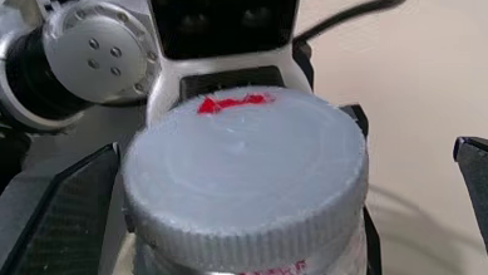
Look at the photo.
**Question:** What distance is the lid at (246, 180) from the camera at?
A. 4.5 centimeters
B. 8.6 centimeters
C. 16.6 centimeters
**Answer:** B. 8.6 centimeters

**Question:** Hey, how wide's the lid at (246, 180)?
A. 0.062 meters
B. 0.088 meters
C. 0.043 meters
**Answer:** C. 0.043 meters

